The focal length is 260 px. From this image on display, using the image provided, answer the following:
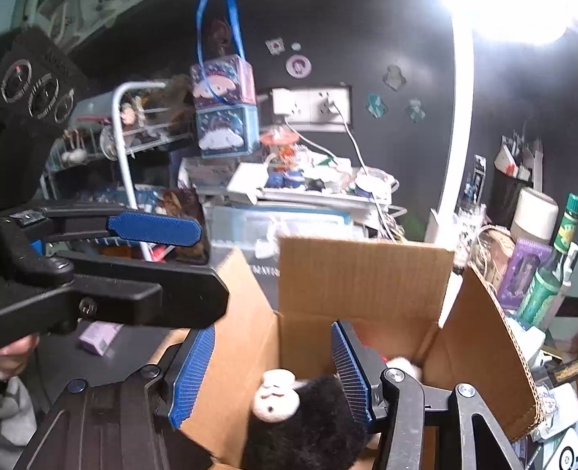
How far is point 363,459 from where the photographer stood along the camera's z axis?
0.559 ft

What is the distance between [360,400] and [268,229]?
324mm

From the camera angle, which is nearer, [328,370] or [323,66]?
[328,370]

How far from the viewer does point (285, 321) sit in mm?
223

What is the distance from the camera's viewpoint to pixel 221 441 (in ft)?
0.386

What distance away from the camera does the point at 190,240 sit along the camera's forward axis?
16.3 cm

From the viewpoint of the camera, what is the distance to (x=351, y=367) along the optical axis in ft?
0.277

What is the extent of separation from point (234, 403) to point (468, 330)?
17.1cm

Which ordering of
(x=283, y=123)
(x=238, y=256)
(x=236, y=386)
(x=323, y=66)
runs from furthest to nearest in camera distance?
(x=283, y=123) → (x=323, y=66) → (x=238, y=256) → (x=236, y=386)

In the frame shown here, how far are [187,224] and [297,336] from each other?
0.468ft

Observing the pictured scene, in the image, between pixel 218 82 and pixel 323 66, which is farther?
pixel 323 66

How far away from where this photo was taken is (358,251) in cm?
19.9

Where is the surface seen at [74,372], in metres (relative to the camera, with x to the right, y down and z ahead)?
(-0.312, 0.196, 0.241)

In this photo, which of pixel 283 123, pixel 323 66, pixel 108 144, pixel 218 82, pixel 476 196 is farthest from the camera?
pixel 283 123

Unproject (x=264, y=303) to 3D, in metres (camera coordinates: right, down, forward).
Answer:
(-0.020, 0.055, 0.205)

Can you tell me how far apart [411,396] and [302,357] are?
0.636 ft

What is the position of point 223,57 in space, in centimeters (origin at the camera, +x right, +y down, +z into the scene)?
(-10.3, -30.4, 35.7)

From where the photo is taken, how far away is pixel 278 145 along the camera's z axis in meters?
0.420

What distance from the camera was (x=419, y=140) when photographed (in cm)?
45.2

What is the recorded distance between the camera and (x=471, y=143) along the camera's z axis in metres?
0.409

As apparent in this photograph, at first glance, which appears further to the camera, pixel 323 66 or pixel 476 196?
pixel 323 66

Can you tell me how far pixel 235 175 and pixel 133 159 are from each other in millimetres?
438
